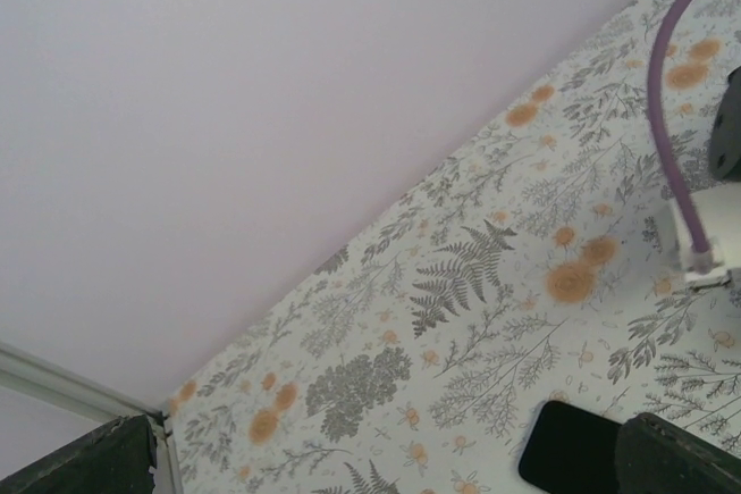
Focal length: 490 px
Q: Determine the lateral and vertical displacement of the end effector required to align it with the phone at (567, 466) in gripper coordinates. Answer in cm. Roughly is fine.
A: To center the phone at (567, 466) on the tool axis, the gripper moves 14 cm to the right and 22 cm down.
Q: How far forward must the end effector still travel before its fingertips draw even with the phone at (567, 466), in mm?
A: The axial distance from the jaws to the phone at (567, 466) is 202 mm.
